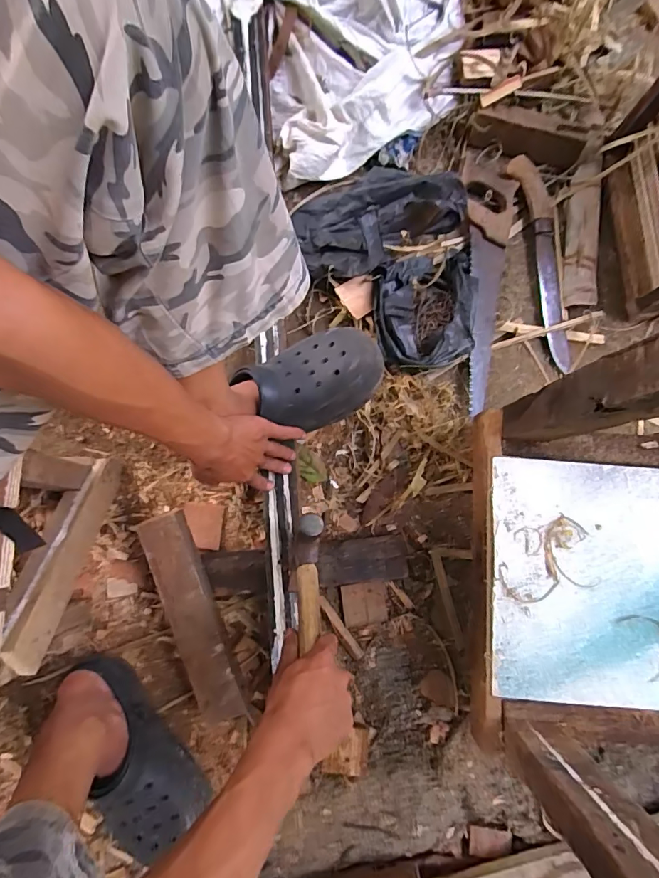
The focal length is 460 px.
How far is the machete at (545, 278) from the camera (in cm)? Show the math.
Endpoints: (517, 155), (569, 372)
True size ≈ 35.5 cm
Apparent size = √((569 − 517)² + (372 − 155)²) = 223 px
Distance from the camera = focal length × true size / apparent size = 460 × 35.5 / 223 = 73.2 cm
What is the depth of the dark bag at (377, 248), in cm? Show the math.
Endpoints: (386, 167), (387, 365)
True size ≈ 29.5 cm
Apparent size = √((387 − 386)² + (365 − 167)²) = 198 px
Distance from the camera = focal length × true size / apparent size = 460 × 29.5 / 198 = 68.5 cm
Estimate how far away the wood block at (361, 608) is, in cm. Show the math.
Endpoints: (362, 583), (362, 628)
True size ≈ 6.7 cm
Apparent size = 628 − 583 = 45 px
Distance from the camera = focal length × true size / apparent size = 460 × 6.7 / 45 = 68.5 cm
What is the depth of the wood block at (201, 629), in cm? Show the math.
Endpoints: (159, 515), (228, 720)
True size ≈ 28.9 cm
Apparent size = √((228 − 159)² + (720 − 515)²) = 216 px
Distance from the camera = focal length × true size / apparent size = 460 × 28.9 / 216 = 61.5 cm
